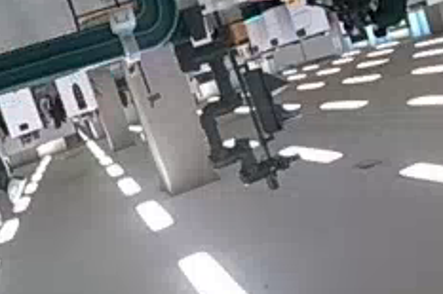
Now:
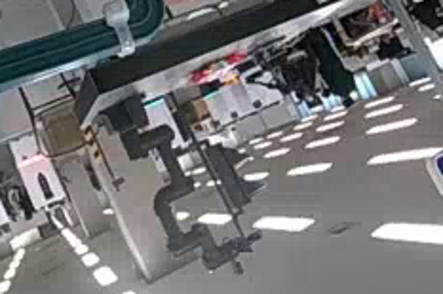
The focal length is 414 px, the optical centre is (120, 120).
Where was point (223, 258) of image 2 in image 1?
[259, 174]
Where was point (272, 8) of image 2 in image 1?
out of view
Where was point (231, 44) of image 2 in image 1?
out of view
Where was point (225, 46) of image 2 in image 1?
out of view
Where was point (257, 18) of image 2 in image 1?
out of view
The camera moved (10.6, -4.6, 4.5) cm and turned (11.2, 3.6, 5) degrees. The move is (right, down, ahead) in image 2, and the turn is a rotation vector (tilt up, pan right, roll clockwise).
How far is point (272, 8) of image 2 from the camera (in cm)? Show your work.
Match in image 1: out of view, so can't triangulate
Depth: about 161.7 cm
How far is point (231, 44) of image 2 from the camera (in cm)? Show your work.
Match in image 1: out of view, so can't triangulate
Depth: about 155.2 cm
